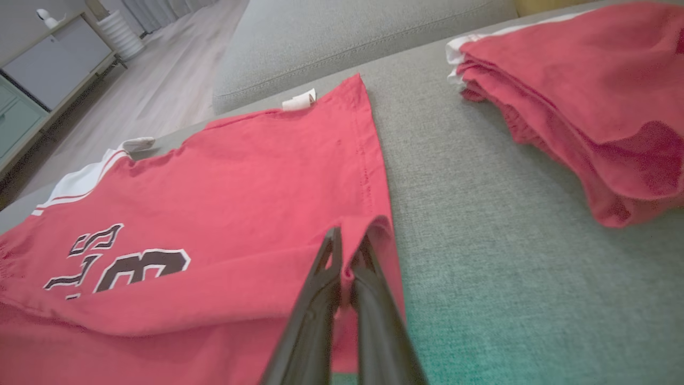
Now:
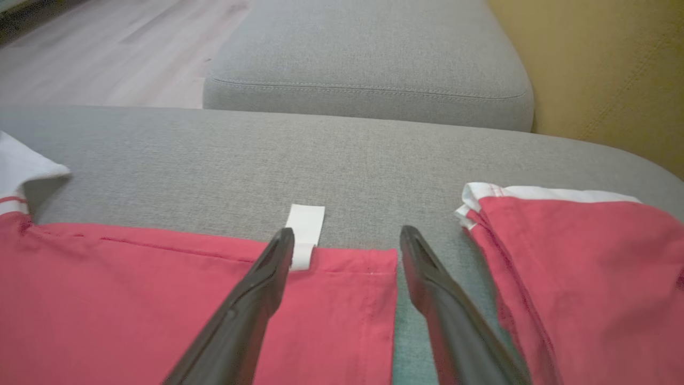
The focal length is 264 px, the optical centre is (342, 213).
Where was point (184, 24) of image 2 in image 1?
[183, 85]
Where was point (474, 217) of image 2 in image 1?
[463, 67]
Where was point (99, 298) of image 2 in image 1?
[176, 243]
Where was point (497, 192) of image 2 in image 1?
[474, 38]
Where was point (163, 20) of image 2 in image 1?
[165, 88]
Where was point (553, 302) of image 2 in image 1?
[543, 76]
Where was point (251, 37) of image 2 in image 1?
[238, 51]
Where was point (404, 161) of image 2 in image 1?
[394, 74]
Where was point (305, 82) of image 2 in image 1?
[294, 66]
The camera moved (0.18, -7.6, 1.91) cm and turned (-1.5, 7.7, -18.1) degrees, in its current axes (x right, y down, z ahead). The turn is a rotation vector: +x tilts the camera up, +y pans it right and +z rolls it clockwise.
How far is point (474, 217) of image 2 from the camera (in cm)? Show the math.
Same point in image 1: (463, 67)
Lens distortion: small
With the camera's turn undone = (463, 67) rotated by (1.5, -7.7, 18.1) degrees = (462, 105)
Disparity in y = 105 - 217 = -112 px
Pixels from centre = 105 - 213 = -108 px
Depth = (focal length * move down - pixels from centre * move ahead) / disparity = (264 * (-7.6) - (-108) * 1.91) / (-112) = (-2006.4 - (-206.28)) / (-112) = -1800.12 / (-112) = 16.1 cm
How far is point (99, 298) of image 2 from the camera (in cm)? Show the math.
Same point in image 1: (176, 243)
Lens distortion: too large to triangulate
Depth by eye ~ 15.2 cm
